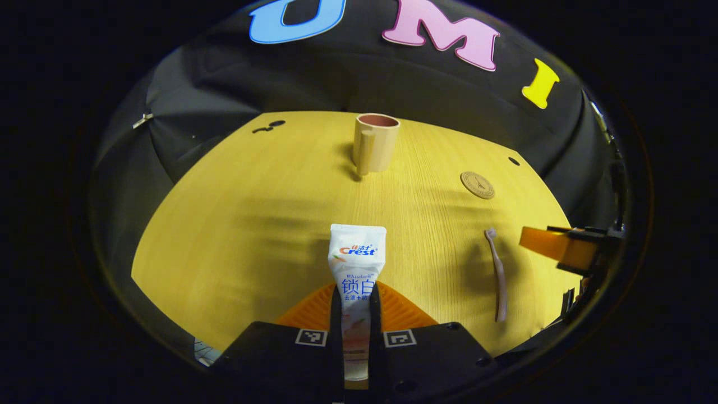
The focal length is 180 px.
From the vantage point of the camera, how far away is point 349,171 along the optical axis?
31.7 cm

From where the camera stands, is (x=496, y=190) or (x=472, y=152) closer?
(x=496, y=190)

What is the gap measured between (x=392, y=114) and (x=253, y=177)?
485mm

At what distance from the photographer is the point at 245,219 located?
0.747 feet

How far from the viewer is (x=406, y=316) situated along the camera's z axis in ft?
0.28

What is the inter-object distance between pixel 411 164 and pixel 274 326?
369 mm

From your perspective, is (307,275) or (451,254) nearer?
(307,275)

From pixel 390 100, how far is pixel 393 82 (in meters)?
0.08

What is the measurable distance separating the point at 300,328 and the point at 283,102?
0.70m

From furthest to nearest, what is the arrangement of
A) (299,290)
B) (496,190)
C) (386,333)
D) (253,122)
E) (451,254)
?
(253,122) > (496,190) > (451,254) > (299,290) > (386,333)

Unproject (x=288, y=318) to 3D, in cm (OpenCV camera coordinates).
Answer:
(-4.2, 7.5, 8.1)

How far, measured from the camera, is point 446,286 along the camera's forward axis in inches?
7.25

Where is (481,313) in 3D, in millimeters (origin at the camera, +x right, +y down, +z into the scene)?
(162, 159, 152)

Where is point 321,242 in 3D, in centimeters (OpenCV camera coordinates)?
(-4.6, 5.0, 21.7)

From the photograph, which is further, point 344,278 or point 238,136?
point 238,136

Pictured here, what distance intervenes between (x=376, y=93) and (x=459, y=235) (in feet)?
1.67

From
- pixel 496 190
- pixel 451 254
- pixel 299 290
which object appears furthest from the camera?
pixel 496 190

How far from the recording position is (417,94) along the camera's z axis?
43.0 centimetres

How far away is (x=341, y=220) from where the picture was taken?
24.3cm

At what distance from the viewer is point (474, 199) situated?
0.978 ft

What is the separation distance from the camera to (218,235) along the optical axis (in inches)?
7.95

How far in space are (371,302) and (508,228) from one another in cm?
31.4

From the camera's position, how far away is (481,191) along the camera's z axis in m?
0.31
